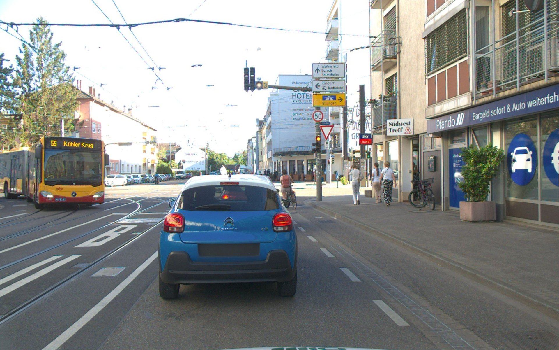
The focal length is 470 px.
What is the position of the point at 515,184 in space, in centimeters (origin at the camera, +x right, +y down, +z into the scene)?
(607, 31, 1234)

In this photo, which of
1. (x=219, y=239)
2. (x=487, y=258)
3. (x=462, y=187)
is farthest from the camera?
(x=462, y=187)

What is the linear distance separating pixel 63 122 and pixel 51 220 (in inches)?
1918

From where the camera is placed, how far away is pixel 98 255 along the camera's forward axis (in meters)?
8.85

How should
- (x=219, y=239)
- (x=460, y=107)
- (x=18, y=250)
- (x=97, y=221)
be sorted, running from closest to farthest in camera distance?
1. (x=219, y=239)
2. (x=18, y=250)
3. (x=460, y=107)
4. (x=97, y=221)

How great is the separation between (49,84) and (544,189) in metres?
59.4

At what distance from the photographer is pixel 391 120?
1855 centimetres

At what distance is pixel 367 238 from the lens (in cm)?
1102

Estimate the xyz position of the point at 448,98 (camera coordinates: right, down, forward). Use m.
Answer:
(4.85, -2.06, 13.86)

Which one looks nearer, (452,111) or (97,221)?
(452,111)

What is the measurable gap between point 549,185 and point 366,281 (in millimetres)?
6026

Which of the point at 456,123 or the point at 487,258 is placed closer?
the point at 487,258

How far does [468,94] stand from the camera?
12617 millimetres

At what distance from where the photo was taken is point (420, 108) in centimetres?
1750

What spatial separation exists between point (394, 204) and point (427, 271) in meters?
12.0

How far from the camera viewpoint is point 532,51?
10.0m

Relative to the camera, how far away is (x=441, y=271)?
7273 mm

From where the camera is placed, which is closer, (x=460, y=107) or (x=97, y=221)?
(x=460, y=107)

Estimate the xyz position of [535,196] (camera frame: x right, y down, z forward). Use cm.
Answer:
(584, 54, 1092)

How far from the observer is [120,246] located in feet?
32.8

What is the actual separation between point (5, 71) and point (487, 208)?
6302 cm

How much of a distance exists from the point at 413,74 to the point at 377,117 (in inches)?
134

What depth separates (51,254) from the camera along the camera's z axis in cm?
905
